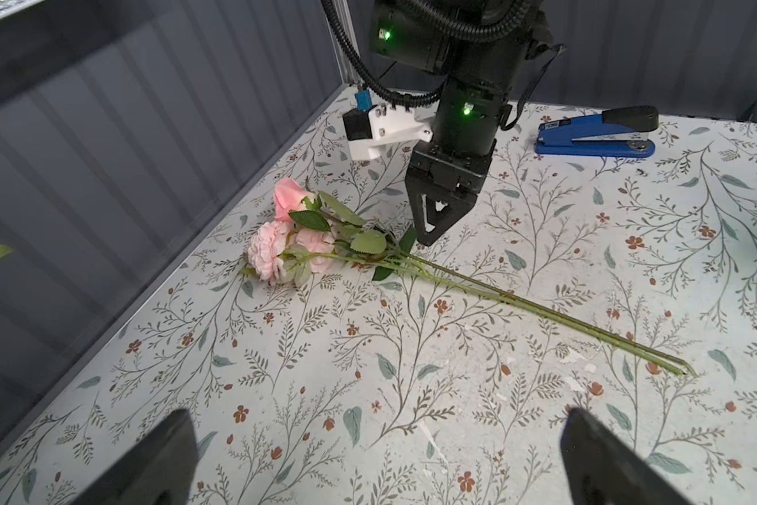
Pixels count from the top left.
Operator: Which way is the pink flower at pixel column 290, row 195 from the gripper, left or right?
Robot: left
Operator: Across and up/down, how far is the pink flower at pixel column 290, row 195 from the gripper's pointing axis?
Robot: 110 millimeters to the left; 122 millimeters down
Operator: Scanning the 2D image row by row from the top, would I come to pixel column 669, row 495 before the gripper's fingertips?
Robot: no
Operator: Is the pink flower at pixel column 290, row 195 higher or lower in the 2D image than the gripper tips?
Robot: higher
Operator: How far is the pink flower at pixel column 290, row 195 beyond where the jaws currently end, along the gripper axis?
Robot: about 386 millimeters
